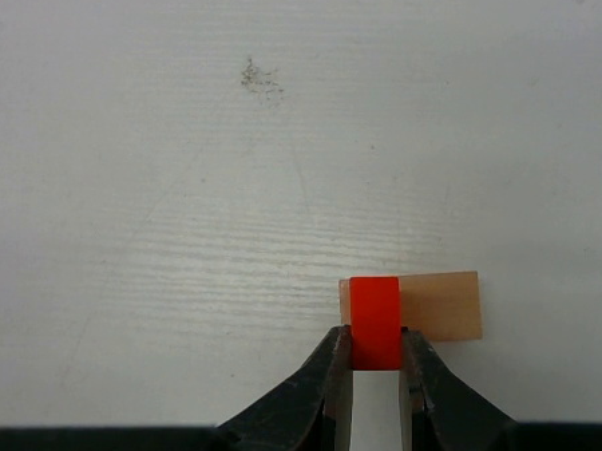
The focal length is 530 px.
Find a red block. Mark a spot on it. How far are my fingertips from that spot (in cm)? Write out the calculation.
Where the fingertips would meet: pixel (375, 342), depth: about 14.9 cm
Red block: pixel (375, 296), depth: about 13.9 cm
Ahead = object depth - fingertip depth = 13.9 - 14.9 = -1.0 cm
Right of the fingertips: about 0.0 cm
Down from the fingertips: about -1.3 cm
Total distance = sqrt(ahead^2 + right^2 + down^2) = sqrt((-1.0)^2 + 0.0^2 + (-1.3)^2) = 1.6 cm
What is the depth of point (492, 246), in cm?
21.2
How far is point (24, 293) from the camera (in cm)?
21.0
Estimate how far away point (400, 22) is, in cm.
22.0
